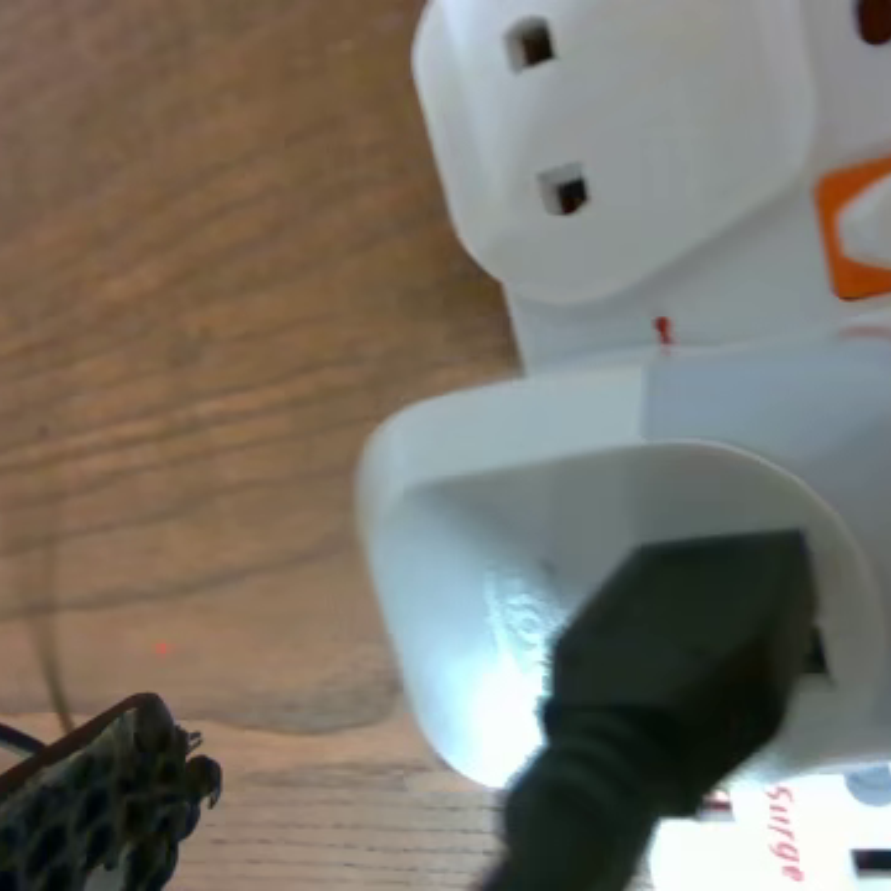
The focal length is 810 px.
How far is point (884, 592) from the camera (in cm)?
7.0
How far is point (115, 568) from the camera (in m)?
0.186
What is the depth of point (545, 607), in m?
0.082
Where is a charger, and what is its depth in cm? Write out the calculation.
Position in the image: (679, 654)
Endpoints: (553, 682), (761, 747)
Span in pixels = sqrt((761 - 553)^2 + (747 - 682)^2) = 218 px
Physical span: about 1.4 cm
Depth = focal length * physical span / span in pixels = 810 * 1.4 / 218 = 5.2 cm
